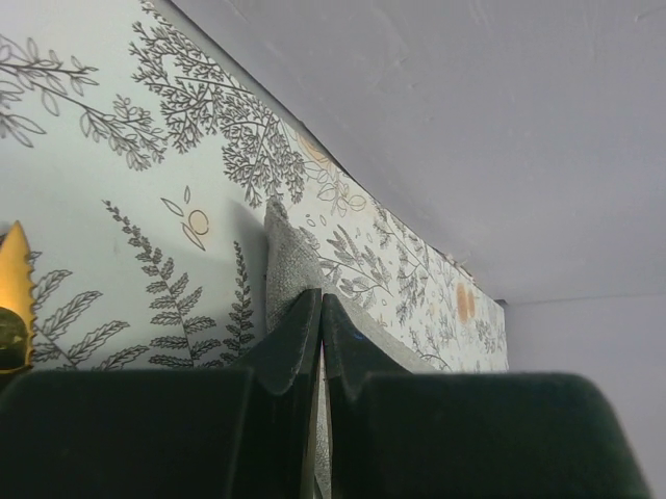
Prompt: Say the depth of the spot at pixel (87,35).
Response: Approximately 9.7 centimeters.

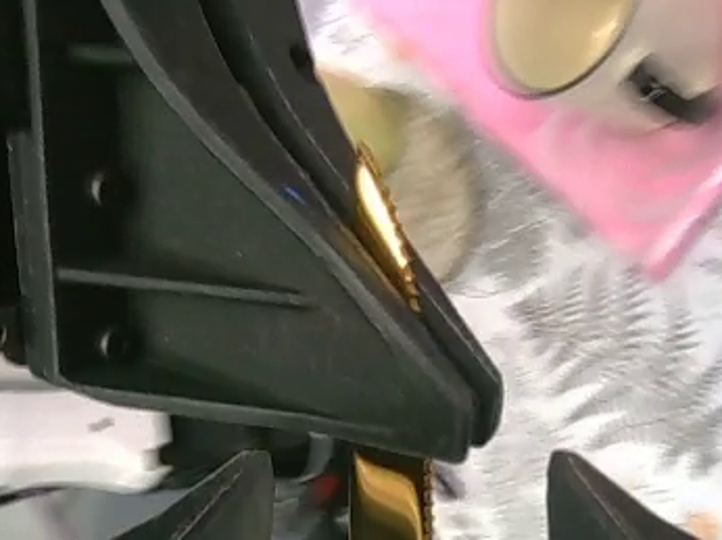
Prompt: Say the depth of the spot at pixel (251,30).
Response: Approximately 15.3 centimeters.

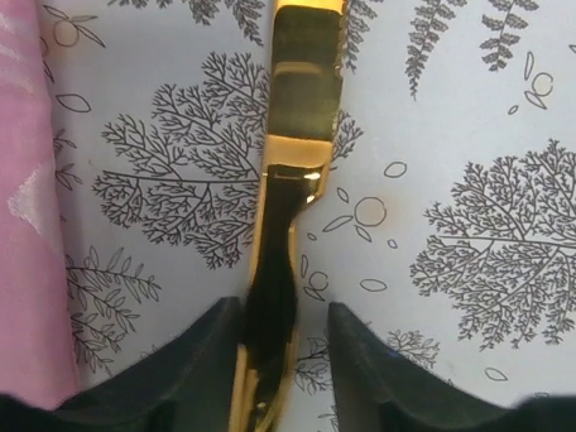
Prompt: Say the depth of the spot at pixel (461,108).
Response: Approximately 13.8 centimeters.

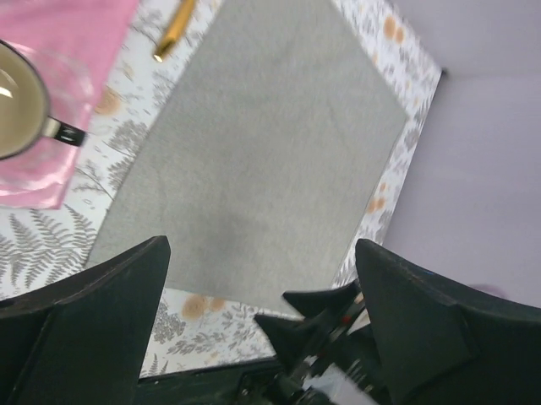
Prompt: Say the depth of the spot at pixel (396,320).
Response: Approximately 10.4 centimeters.

